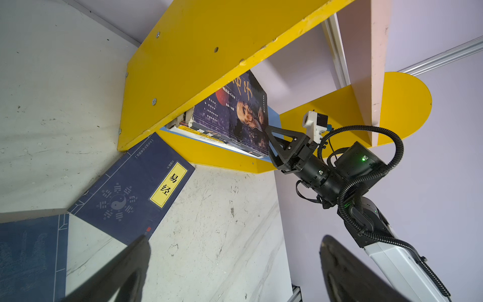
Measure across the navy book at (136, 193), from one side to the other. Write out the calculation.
Actual size ≈ 13.1 cm
Edges: (109, 169), (162, 217)
Size in the image = √((162 − 109)² + (217 − 169)²) = 72 px
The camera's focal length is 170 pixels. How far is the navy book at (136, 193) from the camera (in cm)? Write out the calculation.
Distance = focal length × actual size / size in the image = 170 × 13.1 / 72 = 30.9 cm
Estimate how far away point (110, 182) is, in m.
0.296
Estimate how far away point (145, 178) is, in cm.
34.1
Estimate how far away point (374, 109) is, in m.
0.271
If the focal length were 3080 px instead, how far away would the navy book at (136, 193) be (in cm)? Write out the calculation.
Distance = focal length × actual size / size in the image = 3080 × 13.1 / 72 = 560.4 cm
